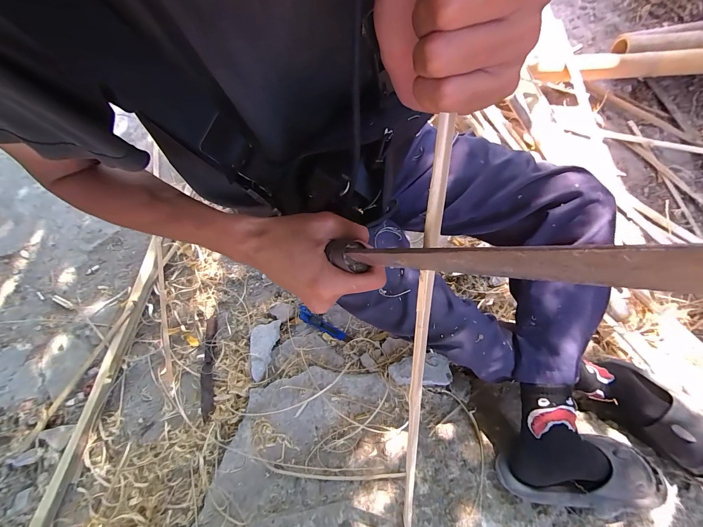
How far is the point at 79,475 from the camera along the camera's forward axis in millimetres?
710

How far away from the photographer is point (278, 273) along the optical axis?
0.263 m

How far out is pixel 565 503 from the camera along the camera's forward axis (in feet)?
1.799

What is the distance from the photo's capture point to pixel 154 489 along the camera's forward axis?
0.680 meters

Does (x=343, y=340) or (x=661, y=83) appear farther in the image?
(x=661, y=83)

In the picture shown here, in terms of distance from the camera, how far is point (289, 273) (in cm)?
25.8

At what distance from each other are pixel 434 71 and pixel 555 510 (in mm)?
814

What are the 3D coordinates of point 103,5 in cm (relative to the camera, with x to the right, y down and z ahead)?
(-14.1, -14.6, 17.1)

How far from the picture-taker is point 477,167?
55.5 centimetres

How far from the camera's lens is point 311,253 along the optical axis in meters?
0.254

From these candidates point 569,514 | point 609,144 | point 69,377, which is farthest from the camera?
point 609,144

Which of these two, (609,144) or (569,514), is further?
(609,144)

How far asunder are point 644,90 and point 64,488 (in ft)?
6.741

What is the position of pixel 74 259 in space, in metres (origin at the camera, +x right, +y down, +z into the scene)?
(-0.827, -0.012, 0.900)

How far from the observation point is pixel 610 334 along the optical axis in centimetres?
78.4

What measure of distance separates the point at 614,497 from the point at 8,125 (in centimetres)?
94.3

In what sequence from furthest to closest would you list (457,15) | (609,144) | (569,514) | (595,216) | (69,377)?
(609,144), (69,377), (569,514), (595,216), (457,15)

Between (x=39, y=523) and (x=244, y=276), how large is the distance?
708 mm

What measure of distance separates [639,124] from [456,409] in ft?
3.654

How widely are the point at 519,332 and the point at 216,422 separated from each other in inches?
27.37

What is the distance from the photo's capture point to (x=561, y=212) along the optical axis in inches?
19.49

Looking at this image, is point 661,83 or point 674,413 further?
point 661,83

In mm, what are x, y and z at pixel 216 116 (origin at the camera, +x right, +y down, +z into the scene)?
(-112, -123, 252)
